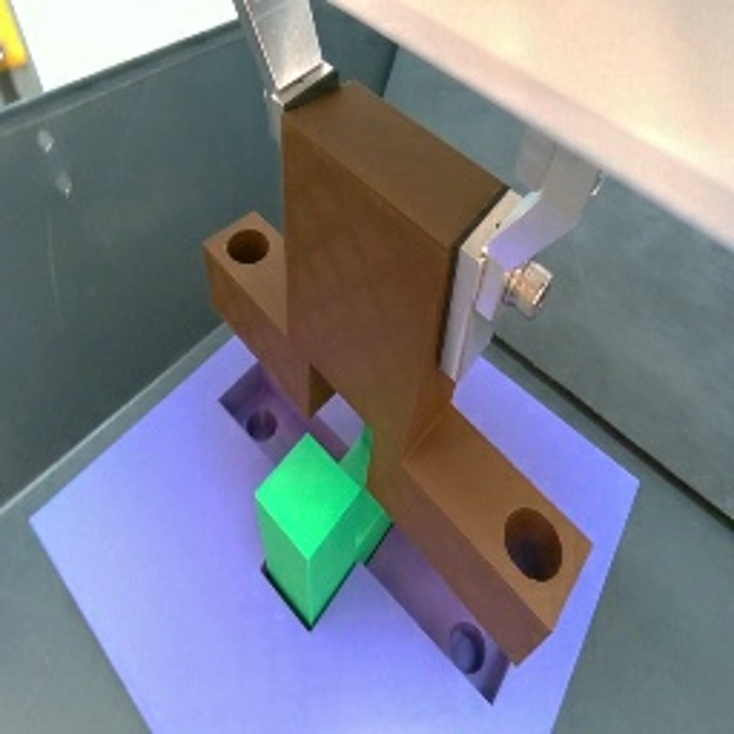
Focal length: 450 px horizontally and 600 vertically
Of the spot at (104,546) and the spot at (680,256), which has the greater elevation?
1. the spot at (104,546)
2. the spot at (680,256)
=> 2.
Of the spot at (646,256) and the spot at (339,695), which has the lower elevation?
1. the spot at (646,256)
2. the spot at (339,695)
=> 2.
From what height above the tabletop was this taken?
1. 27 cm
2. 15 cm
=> 1.
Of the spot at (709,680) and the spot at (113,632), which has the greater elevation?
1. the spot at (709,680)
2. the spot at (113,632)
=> 2.
